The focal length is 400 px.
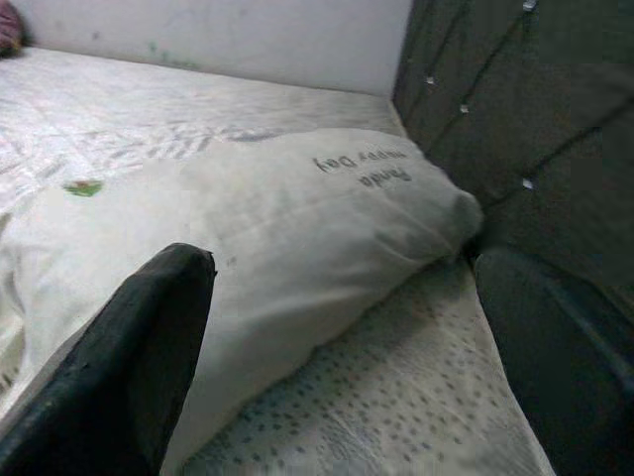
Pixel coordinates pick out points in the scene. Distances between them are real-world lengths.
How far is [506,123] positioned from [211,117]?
0.723 m

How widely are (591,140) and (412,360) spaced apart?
29.3 centimetres

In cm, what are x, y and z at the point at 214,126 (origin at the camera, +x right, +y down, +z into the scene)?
(-25.5, -26.5, 98.6)

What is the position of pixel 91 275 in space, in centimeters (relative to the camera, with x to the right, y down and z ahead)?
(-18.8, 3.3, 33.4)

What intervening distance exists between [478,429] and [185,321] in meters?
0.411

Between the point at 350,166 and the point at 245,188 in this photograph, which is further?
the point at 350,166

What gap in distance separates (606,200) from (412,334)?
25.1cm

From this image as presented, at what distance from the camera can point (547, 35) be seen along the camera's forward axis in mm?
493

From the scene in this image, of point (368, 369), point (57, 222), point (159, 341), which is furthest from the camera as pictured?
point (368, 369)

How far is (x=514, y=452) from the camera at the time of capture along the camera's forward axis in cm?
38.8

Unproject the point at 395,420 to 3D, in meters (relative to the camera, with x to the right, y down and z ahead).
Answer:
(0.076, 0.183, 0.401)

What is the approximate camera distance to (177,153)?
2.758 ft

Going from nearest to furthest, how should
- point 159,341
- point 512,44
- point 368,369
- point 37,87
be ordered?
point 159,341, point 368,369, point 512,44, point 37,87

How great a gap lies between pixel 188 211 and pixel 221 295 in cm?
9.9

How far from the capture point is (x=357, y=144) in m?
0.562

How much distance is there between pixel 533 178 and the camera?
1.581ft

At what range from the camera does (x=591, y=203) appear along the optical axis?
14.97 inches

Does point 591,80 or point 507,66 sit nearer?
point 591,80

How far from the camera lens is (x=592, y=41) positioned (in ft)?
1.354

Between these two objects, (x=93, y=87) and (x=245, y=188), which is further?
(x=93, y=87)

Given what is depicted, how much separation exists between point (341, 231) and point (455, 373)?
0.209 meters

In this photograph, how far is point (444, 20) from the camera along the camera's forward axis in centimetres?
88.9

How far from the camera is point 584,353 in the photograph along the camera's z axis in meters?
0.065
